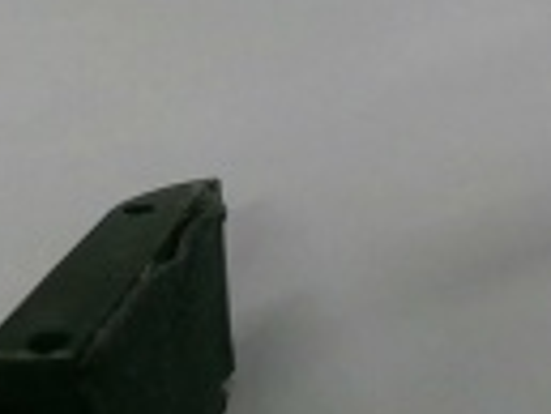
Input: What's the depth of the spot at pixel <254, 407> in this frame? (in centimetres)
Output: It's roughly 10.8 centimetres from the lens.
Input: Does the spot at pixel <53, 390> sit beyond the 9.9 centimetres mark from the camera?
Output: No.
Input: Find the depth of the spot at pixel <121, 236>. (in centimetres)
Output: Maybe 8.8 centimetres.
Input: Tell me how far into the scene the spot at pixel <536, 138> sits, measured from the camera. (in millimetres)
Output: 119 millimetres.
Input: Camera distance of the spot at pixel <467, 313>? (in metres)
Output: 0.109 metres or so.
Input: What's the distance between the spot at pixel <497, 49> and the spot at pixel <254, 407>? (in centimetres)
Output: I get 5.9 centimetres.
